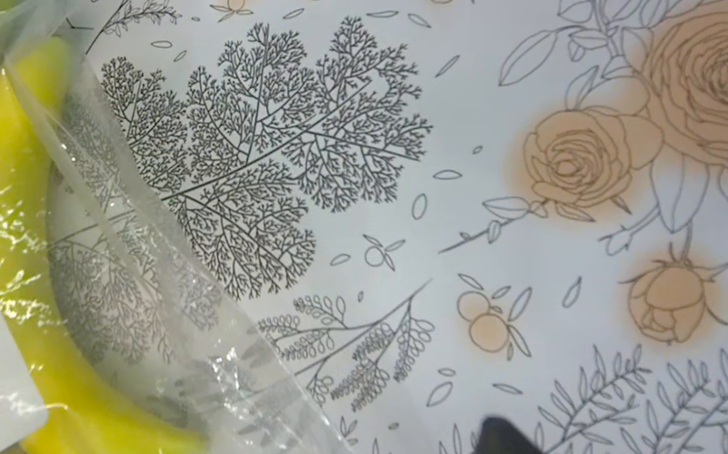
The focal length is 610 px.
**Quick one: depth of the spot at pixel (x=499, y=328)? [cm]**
19.7 cm

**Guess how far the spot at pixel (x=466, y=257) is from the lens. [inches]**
7.8 in

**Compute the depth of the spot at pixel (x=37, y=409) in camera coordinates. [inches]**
6.1 in

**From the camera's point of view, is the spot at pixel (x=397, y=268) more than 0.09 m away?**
yes

